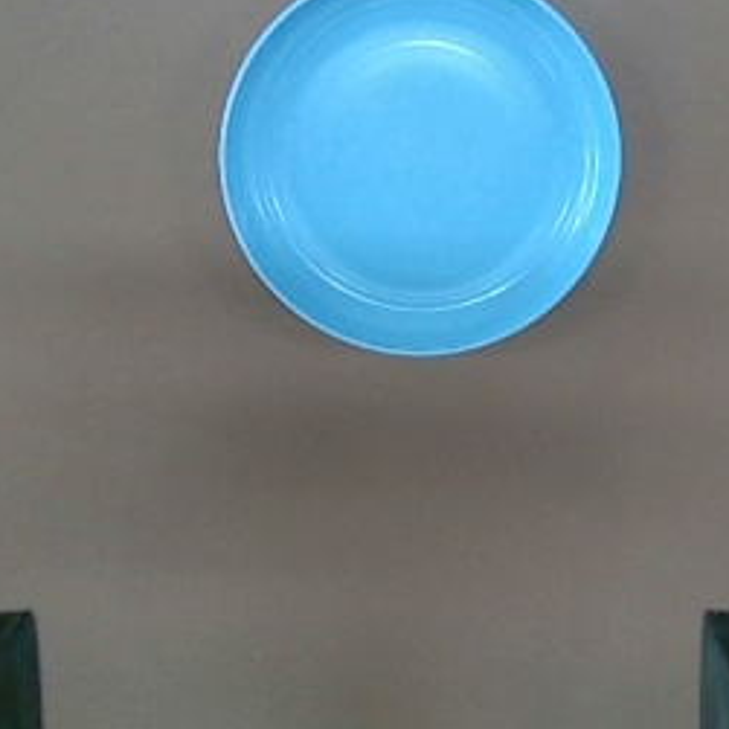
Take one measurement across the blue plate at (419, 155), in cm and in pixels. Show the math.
Physical span ≈ 19.5 cm
Edges: (222, 156), (620, 156)
Apparent span = 620 - 222 = 398 px
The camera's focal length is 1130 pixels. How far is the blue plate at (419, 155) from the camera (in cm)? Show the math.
Distance = focal length * physical span / apparent span = 1130 * 19.5 / 398 = 55.4 cm
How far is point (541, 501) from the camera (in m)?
0.61
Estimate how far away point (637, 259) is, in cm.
58.8
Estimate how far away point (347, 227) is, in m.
0.57
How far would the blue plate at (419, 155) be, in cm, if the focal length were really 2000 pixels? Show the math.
Distance = focal length * physical span / apparent span = 2000 * 19.5 / 398 = 98.0 cm
